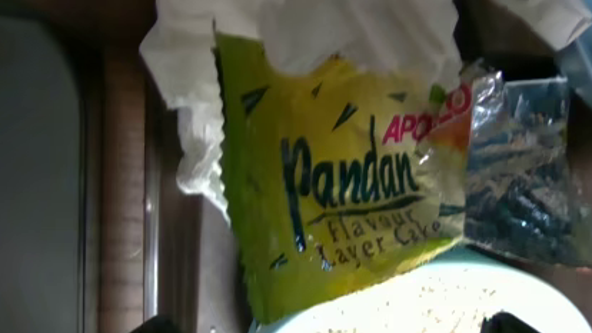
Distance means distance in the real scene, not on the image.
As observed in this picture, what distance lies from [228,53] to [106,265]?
0.300 feet

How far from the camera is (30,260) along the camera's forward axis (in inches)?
5.92

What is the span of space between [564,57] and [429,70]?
0.175 feet

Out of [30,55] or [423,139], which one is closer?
[423,139]

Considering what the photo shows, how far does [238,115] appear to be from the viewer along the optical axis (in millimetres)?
102

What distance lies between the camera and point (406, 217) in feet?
0.36

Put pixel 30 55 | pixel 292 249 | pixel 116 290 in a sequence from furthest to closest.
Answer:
pixel 116 290 → pixel 30 55 → pixel 292 249

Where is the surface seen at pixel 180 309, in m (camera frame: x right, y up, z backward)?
(-0.039, -0.049, -0.160)

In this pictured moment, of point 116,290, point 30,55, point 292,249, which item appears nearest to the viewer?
point 292,249

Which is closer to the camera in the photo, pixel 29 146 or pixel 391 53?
pixel 391 53

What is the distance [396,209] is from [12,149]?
0.367ft

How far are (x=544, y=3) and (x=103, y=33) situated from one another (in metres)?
0.11

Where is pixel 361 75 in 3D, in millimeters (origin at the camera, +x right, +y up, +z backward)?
(14, 20, -102)

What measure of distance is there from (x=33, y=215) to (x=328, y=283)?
0.10 m

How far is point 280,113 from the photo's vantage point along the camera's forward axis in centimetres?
10.0

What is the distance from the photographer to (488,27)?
5.70 inches

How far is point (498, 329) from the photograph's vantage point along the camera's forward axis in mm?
84

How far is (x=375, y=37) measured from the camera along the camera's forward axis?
0.08 meters

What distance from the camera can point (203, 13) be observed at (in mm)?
101

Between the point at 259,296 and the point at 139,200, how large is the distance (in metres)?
0.07

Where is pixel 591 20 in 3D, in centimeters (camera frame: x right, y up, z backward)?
(6.0, 2.9, -9.0)

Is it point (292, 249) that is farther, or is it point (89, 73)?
point (89, 73)

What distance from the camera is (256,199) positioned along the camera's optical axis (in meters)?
0.10
